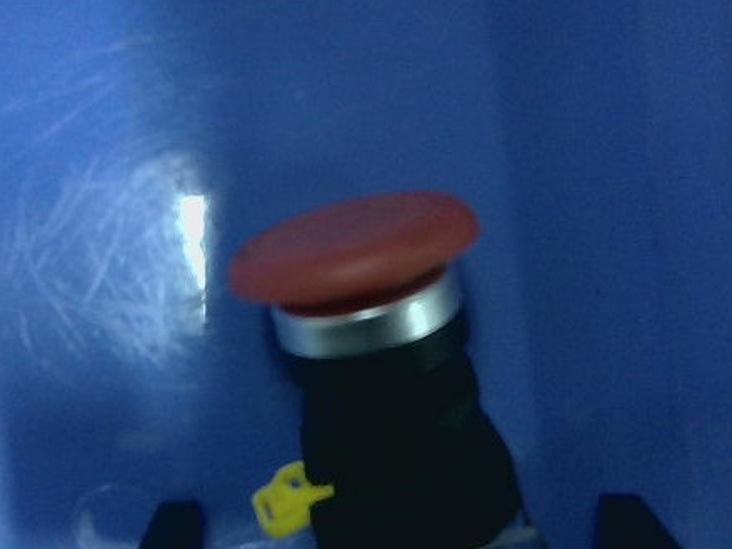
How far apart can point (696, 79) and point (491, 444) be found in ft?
0.246

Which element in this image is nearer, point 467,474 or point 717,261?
point 467,474

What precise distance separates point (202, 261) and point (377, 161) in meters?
0.036

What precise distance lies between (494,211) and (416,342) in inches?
1.48

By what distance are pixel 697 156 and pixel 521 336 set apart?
0.046 m

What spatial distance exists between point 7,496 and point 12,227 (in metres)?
0.050

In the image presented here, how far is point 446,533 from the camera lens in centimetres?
12.0

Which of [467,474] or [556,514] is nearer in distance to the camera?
[467,474]

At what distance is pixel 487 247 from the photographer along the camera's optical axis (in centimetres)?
14.2

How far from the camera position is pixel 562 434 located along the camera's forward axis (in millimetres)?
151

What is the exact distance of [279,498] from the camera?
0.126m

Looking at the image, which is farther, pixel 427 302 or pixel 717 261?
pixel 717 261

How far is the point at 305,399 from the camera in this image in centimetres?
12.3

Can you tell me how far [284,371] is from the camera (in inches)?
5.59

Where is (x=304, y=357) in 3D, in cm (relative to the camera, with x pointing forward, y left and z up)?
(11.7, 0.9, -1.3)

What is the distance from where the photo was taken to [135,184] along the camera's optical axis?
0.133 meters

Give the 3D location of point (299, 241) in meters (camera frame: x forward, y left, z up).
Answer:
(0.119, 0.010, 0.005)

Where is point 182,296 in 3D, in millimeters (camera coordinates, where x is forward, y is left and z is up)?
(137, 33, -4)

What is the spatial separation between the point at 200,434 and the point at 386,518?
1.62 inches

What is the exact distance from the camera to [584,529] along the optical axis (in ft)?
0.509

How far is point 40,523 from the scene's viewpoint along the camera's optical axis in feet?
0.467
